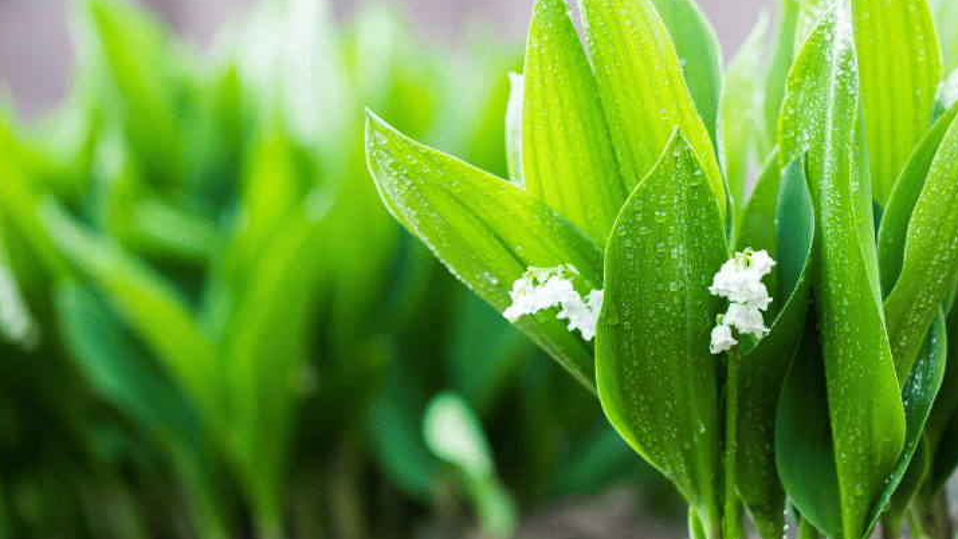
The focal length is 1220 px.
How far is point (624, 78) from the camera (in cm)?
35.1
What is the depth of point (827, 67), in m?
0.336
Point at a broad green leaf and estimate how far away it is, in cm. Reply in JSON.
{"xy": [845, 267], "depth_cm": 33.0}
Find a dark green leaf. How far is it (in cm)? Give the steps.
Position in the image: (666, 325)
Endpoints: (674, 134), (694, 506)
Span in the image = sqrt((694 - 674)**2 + (506 - 134)**2) = 373 px
Real span ~ 10.4 cm
Distance from the camera = focal length * real span / span in the image = 1220 * 10.4 / 373 = 34.0 cm
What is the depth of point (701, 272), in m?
0.339
